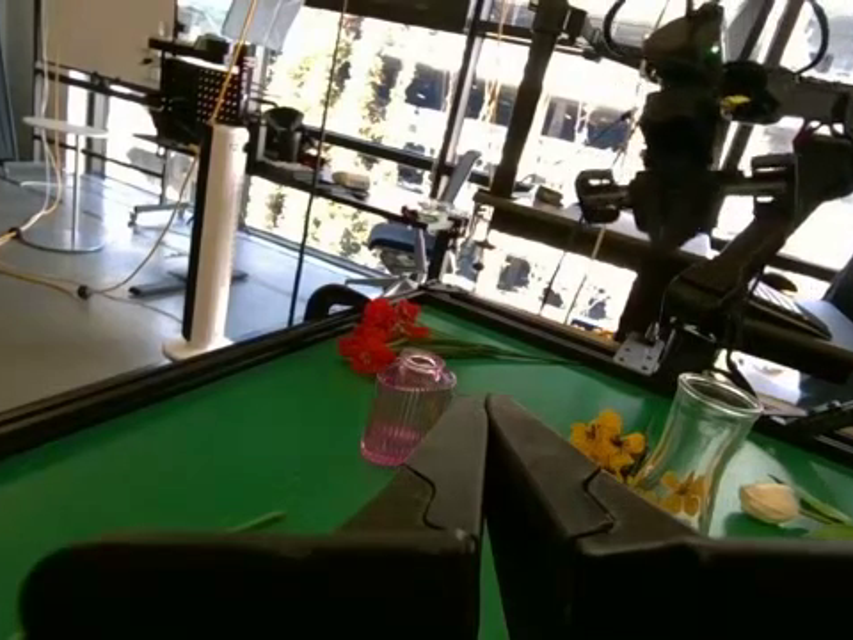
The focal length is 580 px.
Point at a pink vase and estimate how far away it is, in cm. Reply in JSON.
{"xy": [409, 409], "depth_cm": 42.0}
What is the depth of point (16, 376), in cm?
188.8
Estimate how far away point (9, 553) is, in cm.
28.3
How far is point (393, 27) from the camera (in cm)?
345.3
